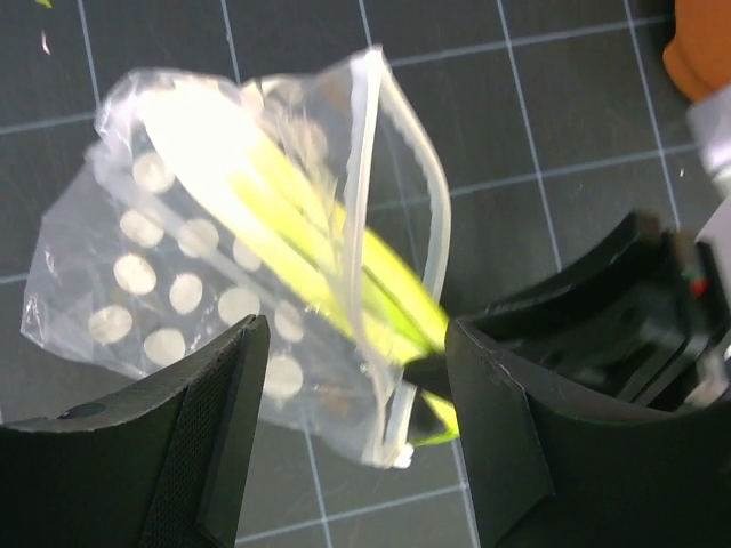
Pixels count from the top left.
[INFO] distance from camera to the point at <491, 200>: 34.2 cm
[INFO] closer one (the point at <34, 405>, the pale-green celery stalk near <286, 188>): the pale-green celery stalk near <286, 188>
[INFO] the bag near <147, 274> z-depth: 31.7 cm
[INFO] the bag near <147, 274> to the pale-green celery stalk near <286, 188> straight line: 14.5 cm
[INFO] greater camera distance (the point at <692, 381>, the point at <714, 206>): the point at <714, 206>
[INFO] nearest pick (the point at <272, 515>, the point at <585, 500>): the point at <585, 500>
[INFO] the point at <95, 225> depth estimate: 32.0 cm
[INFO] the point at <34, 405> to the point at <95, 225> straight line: 13.3 cm
